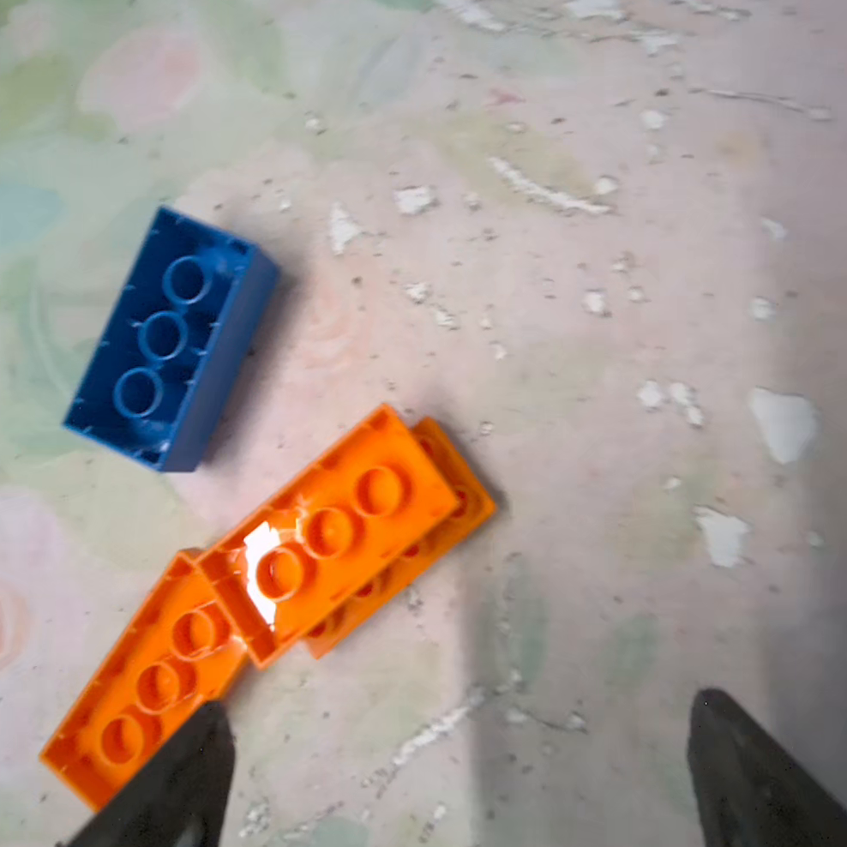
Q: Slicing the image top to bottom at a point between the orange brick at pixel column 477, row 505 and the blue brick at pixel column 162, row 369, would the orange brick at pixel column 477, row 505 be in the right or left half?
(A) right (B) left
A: (A) right
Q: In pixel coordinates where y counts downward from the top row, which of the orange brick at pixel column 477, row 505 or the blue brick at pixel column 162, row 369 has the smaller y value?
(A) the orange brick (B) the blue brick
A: (B) the blue brick
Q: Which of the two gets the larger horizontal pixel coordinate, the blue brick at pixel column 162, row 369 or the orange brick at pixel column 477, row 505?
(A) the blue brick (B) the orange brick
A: (B) the orange brick
